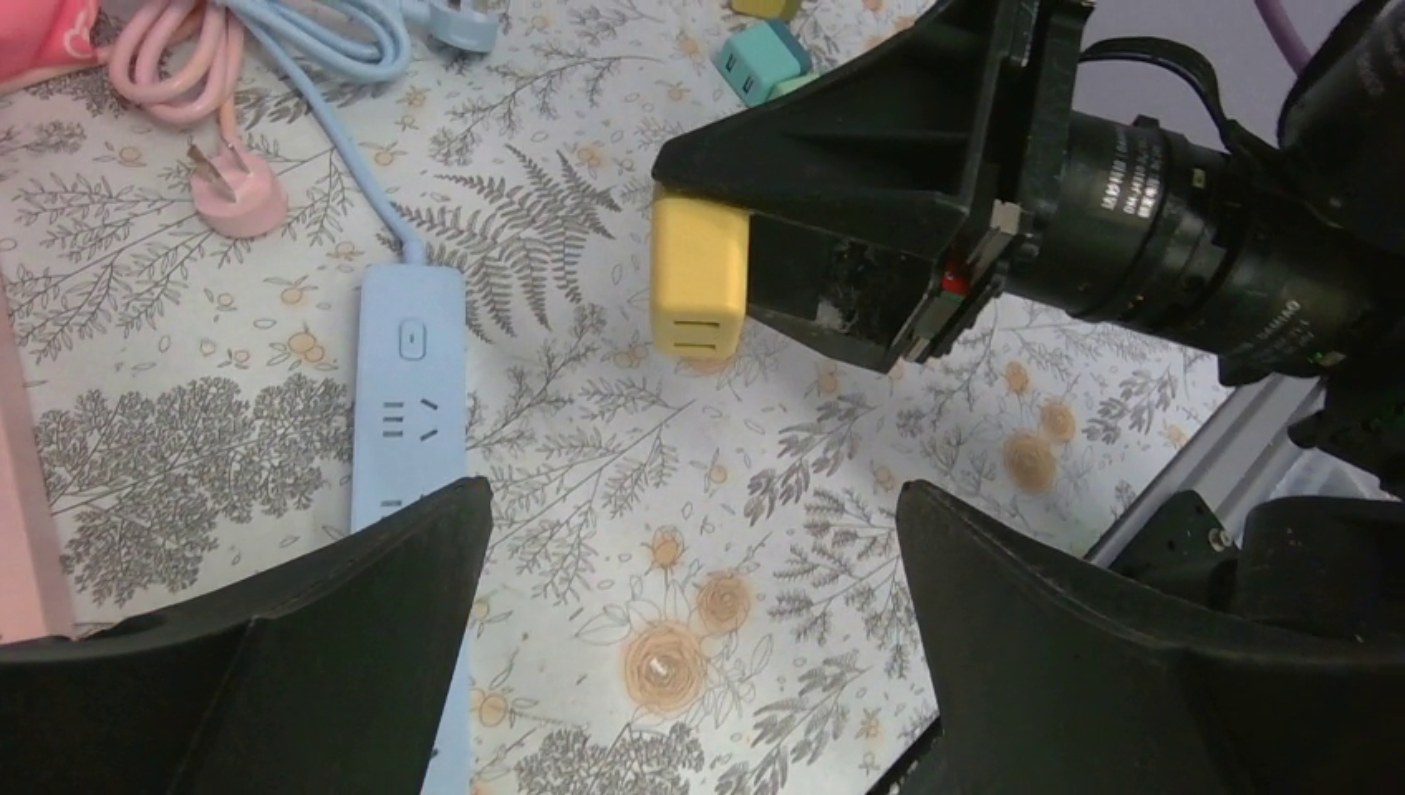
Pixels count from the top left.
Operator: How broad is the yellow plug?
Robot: 25 millimetres.
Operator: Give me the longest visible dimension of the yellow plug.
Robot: 44 millimetres.
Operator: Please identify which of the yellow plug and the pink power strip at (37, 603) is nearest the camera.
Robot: The yellow plug.
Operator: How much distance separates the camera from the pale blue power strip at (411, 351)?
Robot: 309 millimetres.
